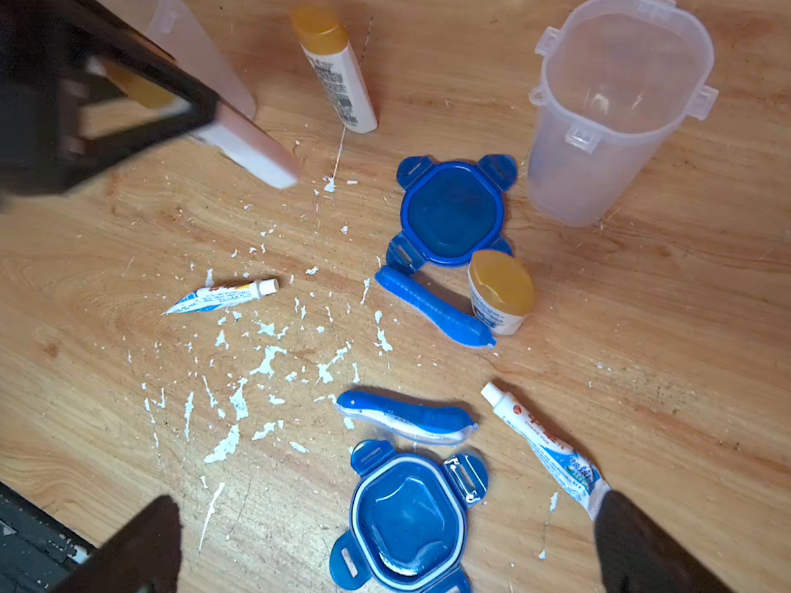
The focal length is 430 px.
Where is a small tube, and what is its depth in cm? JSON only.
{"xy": [218, 296], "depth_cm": 37.3}
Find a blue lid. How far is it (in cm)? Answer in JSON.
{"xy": [451, 214], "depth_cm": 36.0}
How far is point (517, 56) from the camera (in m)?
0.39
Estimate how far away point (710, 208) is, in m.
0.32
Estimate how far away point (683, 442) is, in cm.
29.3
